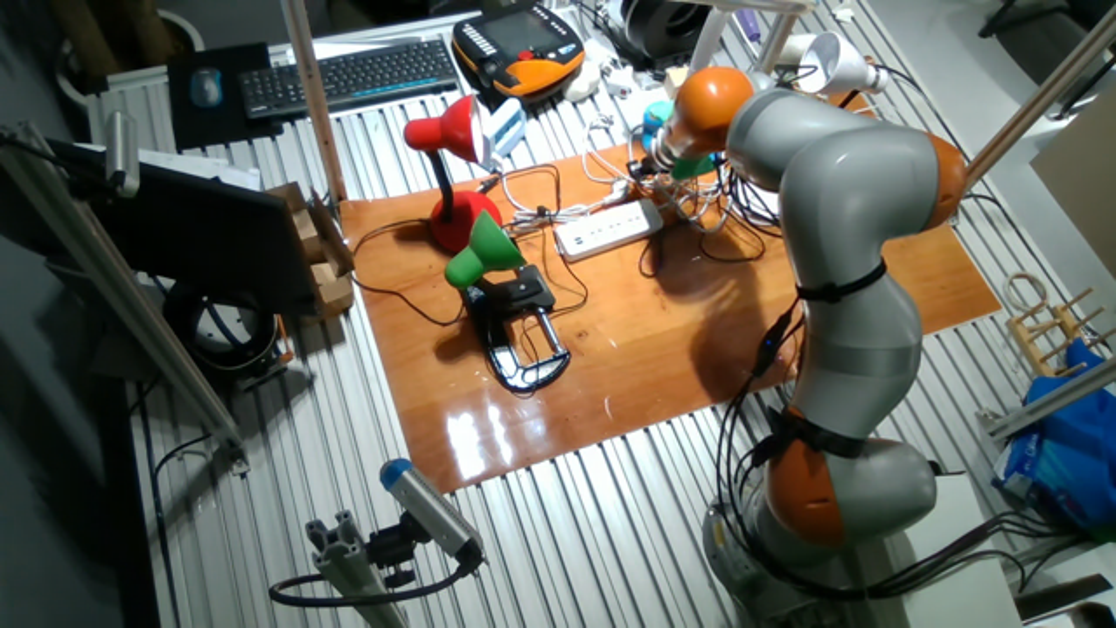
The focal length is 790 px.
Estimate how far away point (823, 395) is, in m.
0.942
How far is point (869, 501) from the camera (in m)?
0.943
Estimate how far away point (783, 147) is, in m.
1.014
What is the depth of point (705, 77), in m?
1.184
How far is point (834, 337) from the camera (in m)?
0.925
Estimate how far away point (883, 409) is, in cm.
93.0
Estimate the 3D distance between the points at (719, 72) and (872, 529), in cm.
67.9
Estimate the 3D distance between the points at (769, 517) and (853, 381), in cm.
20.1
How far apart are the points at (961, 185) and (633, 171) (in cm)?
69.9
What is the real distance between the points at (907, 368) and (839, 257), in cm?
16.4
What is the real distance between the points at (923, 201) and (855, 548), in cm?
41.9
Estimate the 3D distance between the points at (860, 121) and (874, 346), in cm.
28.6
